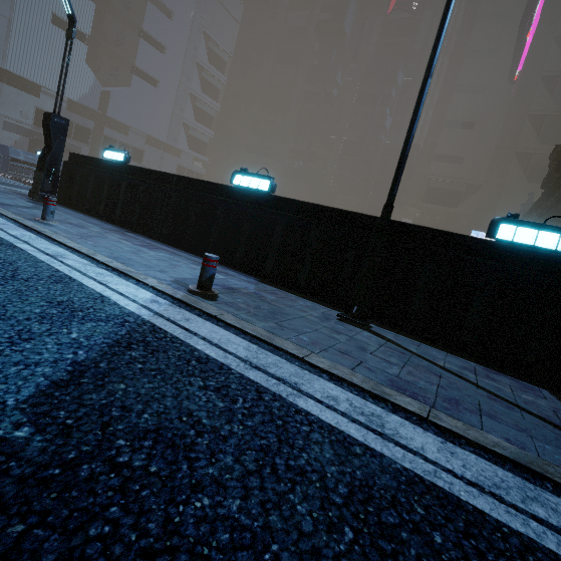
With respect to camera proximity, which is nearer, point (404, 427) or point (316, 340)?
point (404, 427)

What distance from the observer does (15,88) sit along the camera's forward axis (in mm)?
42199

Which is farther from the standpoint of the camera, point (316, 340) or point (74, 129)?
point (74, 129)

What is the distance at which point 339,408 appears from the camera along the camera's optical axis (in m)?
2.58

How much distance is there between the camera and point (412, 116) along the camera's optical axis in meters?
5.15

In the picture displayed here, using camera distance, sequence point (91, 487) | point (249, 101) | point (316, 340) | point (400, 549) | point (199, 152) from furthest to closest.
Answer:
point (249, 101) → point (199, 152) → point (316, 340) → point (400, 549) → point (91, 487)

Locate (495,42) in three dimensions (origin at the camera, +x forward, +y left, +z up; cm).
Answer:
(5195, -3604, 4003)

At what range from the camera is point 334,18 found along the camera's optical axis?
195 feet

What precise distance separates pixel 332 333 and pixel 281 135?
75937 millimetres

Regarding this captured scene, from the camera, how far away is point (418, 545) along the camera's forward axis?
1.54 meters

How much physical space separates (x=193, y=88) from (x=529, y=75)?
196 feet

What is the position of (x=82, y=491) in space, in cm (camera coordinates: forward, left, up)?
(136, 81, -86)

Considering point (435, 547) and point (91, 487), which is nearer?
point (91, 487)

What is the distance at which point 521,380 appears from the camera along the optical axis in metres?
4.87

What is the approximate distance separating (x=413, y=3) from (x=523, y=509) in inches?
3204

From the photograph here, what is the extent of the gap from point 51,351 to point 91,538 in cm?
150

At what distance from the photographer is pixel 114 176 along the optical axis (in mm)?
10379

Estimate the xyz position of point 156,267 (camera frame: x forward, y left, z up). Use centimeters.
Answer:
(586, 226, 25)

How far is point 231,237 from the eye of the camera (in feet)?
26.2

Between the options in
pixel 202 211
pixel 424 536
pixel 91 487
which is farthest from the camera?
pixel 202 211

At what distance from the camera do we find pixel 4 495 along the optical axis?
4.15 feet

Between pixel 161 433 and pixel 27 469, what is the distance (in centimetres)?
58

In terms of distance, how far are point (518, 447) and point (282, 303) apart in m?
3.69
